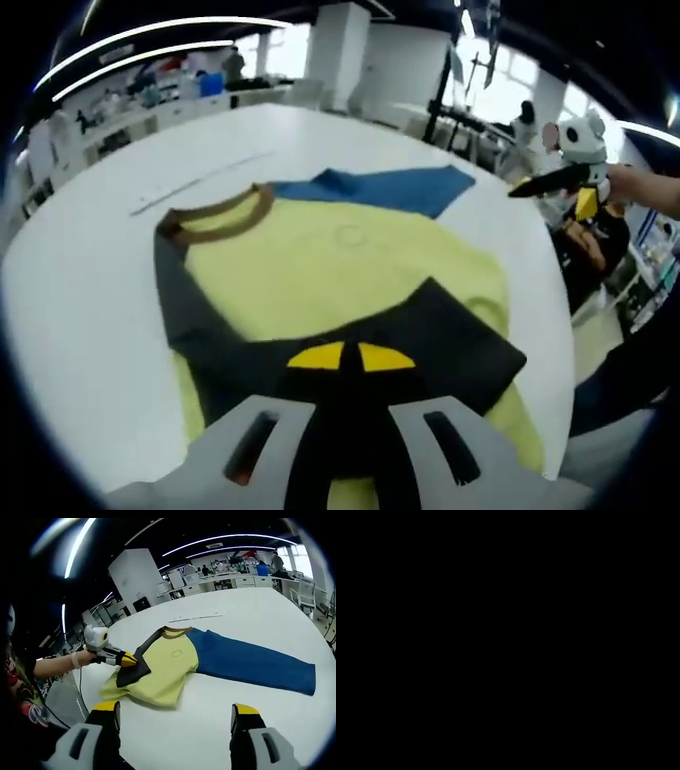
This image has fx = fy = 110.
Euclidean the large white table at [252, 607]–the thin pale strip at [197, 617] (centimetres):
28
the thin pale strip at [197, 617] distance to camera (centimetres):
51
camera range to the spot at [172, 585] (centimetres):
220
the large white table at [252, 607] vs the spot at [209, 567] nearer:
large white table at [252, 607]
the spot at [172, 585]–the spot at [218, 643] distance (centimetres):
244
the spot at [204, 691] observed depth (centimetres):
20
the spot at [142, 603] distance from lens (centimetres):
252
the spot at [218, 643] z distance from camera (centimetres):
29
